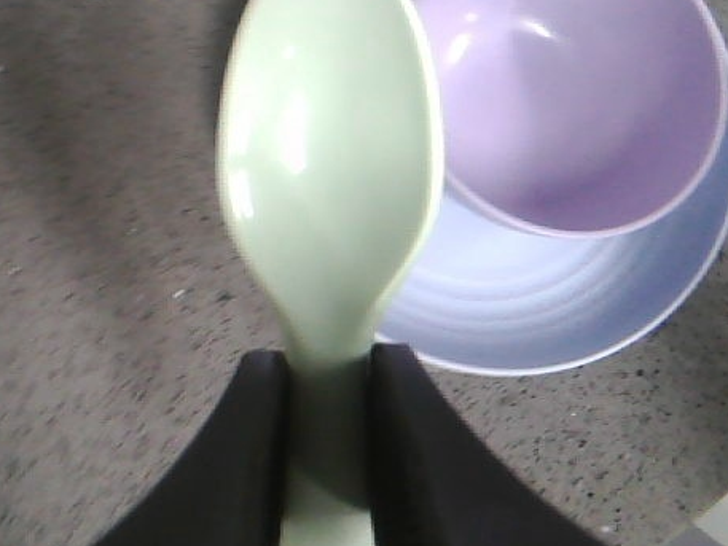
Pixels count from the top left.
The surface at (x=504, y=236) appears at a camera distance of 0.340 m.
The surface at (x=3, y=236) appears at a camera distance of 0.308 m.
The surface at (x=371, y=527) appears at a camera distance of 0.118 m.
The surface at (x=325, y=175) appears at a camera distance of 0.130 m.
